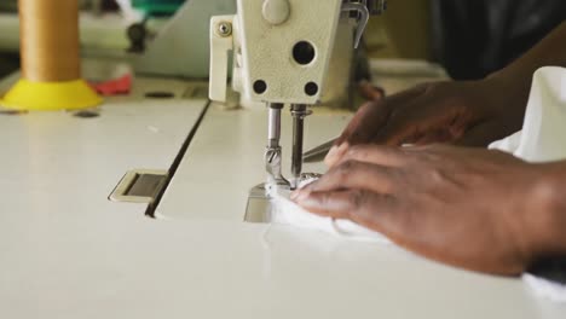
Measured from the camera, the silver metal shaft at <298, 141> is 743 millimeters away.
